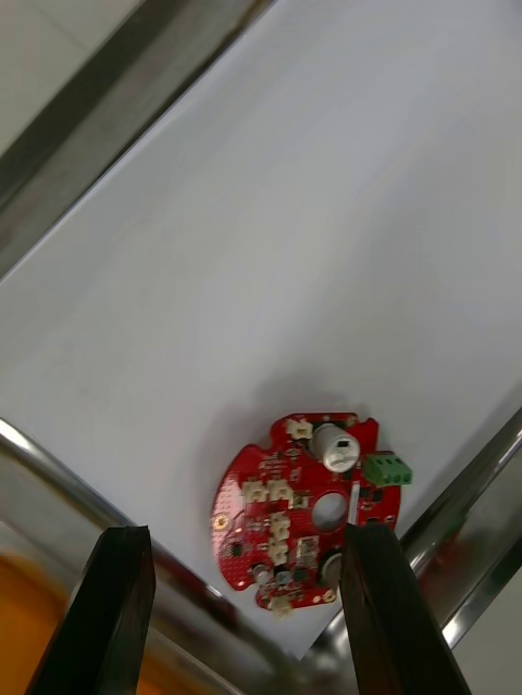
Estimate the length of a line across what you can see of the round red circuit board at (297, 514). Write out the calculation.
True size ~ 9.6 cm
Edges: (233, 590), (376, 422)
Apparent size = sqrt((376 - 233)**2 + (590 - 422)**2) = 221 px
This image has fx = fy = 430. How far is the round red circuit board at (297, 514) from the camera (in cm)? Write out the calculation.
Distance = focal length * true size / apparent size = 430 * 9.6 / 221 = 18.7 cm
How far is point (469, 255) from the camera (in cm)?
19.9
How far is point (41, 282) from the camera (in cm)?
17.7
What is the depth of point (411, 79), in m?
0.19
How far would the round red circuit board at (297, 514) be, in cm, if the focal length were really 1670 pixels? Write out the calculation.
Distance = focal length * true size / apparent size = 1670 * 9.6 / 221 = 72.5 cm
